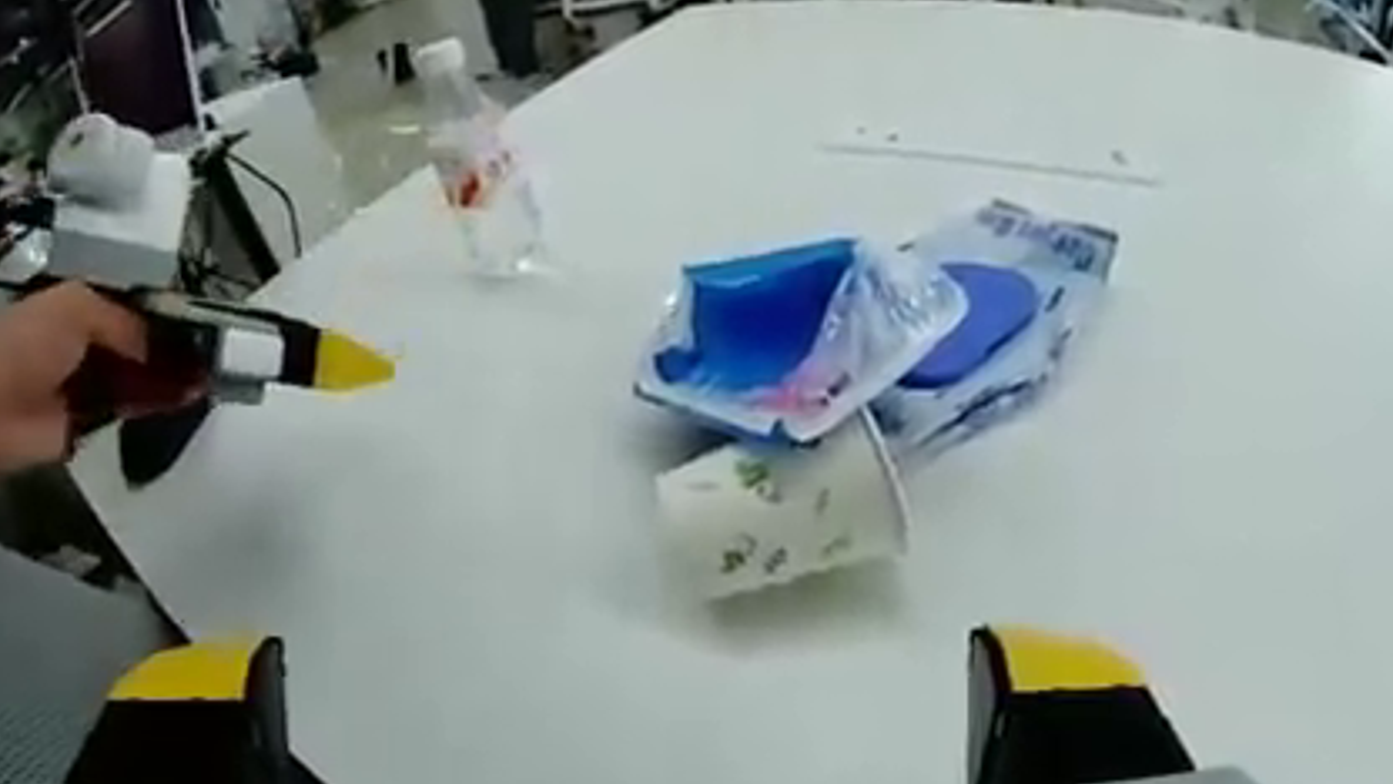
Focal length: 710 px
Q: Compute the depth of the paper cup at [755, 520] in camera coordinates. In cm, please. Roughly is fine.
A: 23
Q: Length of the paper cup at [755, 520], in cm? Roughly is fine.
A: 8
